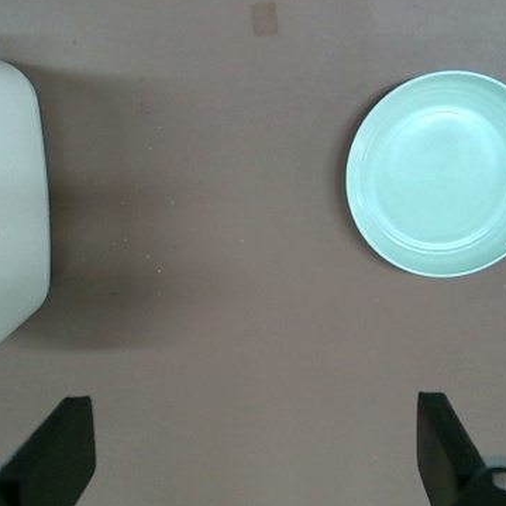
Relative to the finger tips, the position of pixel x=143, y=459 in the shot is lower.
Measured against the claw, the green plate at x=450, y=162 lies right.
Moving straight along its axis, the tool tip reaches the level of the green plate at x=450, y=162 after 38 cm.
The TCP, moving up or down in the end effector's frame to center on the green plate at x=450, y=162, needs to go 7 cm up.
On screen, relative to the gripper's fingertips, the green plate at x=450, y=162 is higher.
